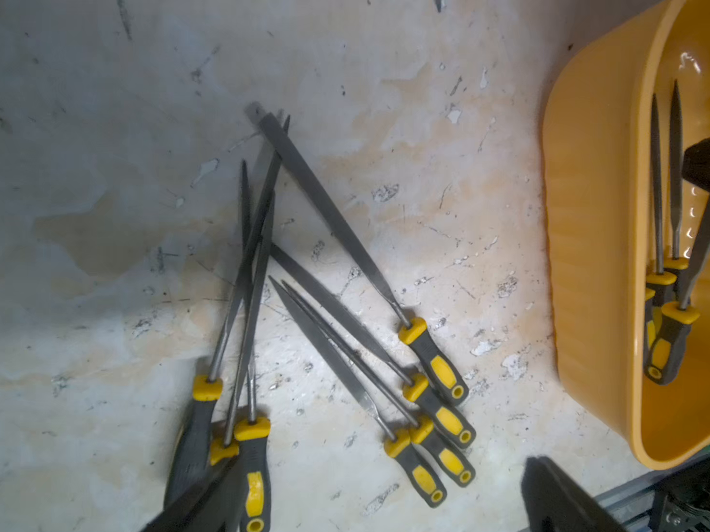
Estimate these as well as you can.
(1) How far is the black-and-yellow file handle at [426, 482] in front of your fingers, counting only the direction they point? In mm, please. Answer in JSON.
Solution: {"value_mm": 68}
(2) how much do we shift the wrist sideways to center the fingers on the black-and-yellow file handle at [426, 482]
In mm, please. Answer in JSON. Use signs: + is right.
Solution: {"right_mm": 21}
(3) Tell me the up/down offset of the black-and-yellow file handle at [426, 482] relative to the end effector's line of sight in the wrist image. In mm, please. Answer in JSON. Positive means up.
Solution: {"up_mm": -106}
